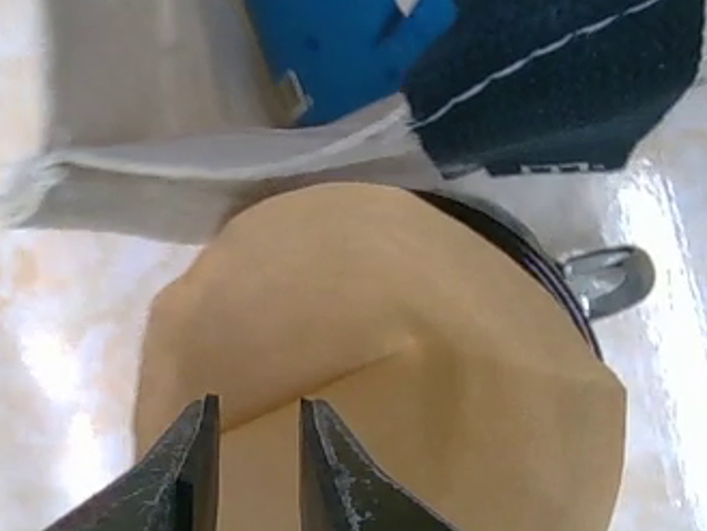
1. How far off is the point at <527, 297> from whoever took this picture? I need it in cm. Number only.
18
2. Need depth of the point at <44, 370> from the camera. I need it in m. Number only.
0.39
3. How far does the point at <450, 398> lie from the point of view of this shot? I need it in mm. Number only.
191
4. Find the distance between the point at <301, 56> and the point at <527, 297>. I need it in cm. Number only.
13
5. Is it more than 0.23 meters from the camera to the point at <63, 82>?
nope
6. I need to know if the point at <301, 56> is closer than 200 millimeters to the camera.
nope
